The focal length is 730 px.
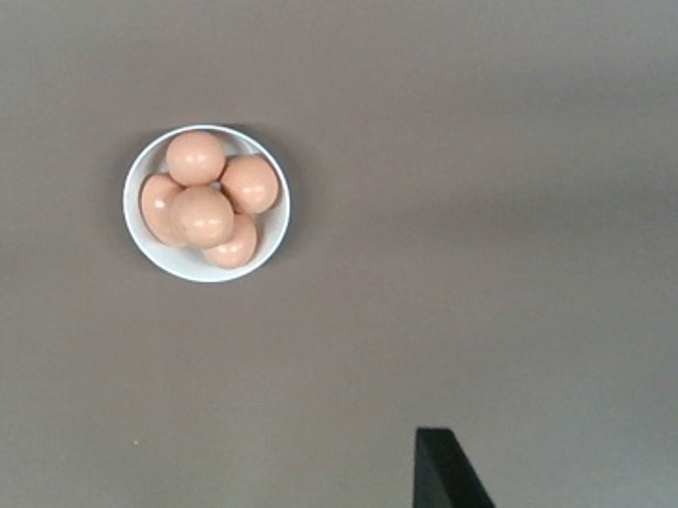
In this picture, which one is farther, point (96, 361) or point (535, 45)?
point (96, 361)

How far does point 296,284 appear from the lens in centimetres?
59.7

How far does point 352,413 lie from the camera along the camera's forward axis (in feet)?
2.141

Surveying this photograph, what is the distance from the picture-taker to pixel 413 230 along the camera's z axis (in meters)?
0.586

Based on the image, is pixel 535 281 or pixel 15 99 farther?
pixel 535 281

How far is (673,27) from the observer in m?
0.537

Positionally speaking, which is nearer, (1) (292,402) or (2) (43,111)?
(2) (43,111)

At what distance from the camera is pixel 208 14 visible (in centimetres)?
50.1

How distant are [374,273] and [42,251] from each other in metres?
0.270

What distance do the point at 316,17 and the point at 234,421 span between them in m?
0.353

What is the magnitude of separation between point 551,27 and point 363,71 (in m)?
0.139

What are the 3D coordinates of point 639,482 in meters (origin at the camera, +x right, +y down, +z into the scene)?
(0.269, 0.205, 0.709)

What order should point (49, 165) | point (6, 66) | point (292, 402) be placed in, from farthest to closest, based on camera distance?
point (292, 402), point (49, 165), point (6, 66)

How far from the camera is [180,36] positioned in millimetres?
505

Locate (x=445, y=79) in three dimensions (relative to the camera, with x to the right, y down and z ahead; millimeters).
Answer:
(78, -130, 537)

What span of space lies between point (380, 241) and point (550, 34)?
0.201 meters

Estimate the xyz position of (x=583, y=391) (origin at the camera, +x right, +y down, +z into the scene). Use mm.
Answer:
(208, 116, 662)

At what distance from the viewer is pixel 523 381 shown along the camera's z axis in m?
0.654

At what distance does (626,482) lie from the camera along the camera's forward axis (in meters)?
0.707

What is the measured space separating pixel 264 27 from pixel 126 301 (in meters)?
0.251

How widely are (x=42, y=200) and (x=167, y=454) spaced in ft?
0.846

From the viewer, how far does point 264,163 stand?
0.511 meters

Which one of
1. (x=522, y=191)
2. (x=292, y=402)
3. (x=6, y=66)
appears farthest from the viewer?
(x=292, y=402)
